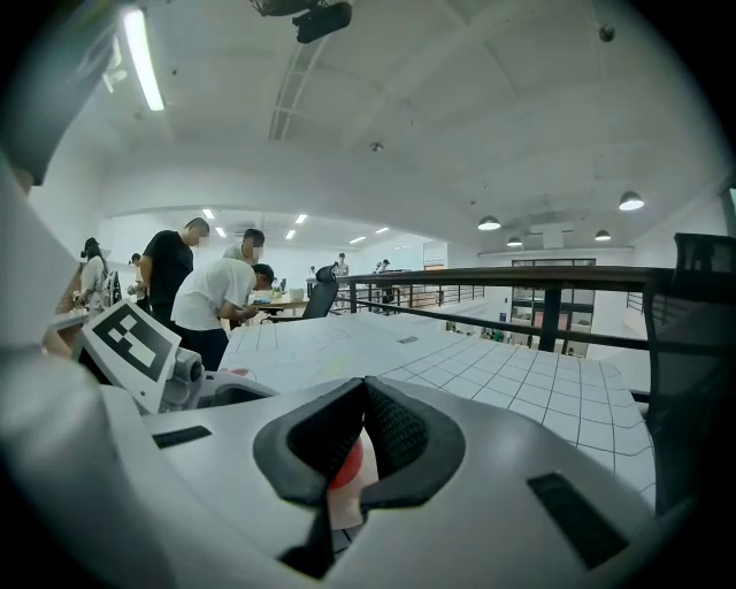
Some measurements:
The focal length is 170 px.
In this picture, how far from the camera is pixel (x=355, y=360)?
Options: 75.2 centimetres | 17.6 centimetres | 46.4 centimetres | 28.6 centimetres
46.4 centimetres
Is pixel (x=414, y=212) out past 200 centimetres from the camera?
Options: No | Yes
Yes
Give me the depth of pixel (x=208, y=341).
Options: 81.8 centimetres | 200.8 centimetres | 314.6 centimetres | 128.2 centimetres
81.8 centimetres
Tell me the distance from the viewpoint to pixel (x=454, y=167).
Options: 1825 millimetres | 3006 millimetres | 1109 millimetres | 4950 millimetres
3006 millimetres
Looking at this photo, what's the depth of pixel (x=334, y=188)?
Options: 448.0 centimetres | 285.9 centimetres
285.9 centimetres
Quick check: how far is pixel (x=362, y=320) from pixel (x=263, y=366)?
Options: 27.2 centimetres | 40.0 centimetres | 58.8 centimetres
58.8 centimetres
